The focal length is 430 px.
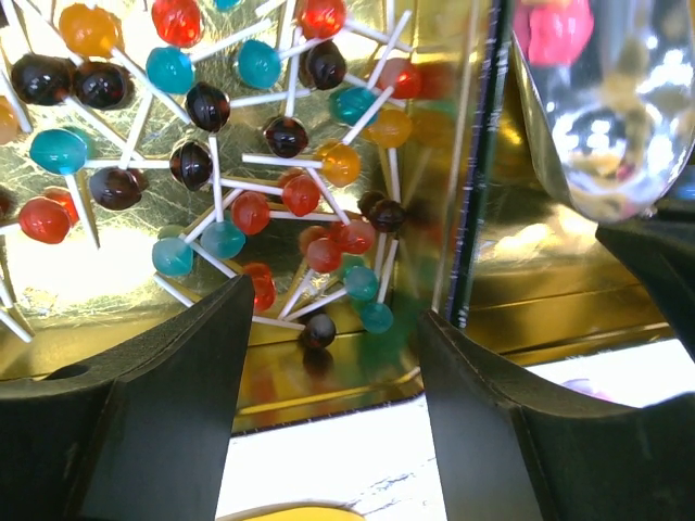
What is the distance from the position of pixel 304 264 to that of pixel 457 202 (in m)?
0.07

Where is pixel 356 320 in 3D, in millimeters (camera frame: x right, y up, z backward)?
(3, -25, -197)

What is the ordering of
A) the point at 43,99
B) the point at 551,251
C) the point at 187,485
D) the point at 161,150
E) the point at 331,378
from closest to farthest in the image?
the point at 187,485 < the point at 43,99 < the point at 161,150 < the point at 331,378 < the point at 551,251

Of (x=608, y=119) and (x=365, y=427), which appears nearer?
(x=608, y=119)

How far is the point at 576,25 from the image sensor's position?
140 mm

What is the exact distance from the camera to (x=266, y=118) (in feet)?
0.51

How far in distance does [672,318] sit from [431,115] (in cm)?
13.0

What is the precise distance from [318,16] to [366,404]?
0.13 metres

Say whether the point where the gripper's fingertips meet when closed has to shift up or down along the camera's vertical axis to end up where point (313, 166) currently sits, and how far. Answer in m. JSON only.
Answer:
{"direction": "up", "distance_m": 0.055}

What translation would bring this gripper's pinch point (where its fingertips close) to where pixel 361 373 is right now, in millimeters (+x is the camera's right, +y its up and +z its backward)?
(11, -25, -24)

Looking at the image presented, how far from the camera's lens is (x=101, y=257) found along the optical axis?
0.512ft

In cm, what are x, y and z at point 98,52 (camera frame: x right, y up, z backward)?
(-7.8, 6.6, -13.0)

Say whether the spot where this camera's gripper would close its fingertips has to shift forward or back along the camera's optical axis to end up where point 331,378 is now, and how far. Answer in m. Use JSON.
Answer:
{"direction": "forward", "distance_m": 0.021}

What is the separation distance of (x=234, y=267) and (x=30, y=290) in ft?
0.24

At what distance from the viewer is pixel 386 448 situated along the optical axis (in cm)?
24.4

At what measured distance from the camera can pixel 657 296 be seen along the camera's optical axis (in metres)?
0.18

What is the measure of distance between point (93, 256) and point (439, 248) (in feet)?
0.41

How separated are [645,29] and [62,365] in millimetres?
244

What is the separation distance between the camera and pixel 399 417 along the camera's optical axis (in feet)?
0.78

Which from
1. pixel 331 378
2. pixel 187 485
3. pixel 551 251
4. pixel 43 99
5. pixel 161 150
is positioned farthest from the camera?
pixel 551 251

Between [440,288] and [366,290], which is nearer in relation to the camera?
[440,288]

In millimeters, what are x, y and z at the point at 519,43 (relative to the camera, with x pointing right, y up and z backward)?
(58, 76, -144)

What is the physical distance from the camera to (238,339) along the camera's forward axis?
136 millimetres

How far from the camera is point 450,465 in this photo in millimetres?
104

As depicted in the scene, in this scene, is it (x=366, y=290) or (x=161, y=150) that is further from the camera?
(x=366, y=290)

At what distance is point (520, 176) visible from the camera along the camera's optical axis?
19.3cm

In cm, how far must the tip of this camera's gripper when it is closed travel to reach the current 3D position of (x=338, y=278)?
4.0
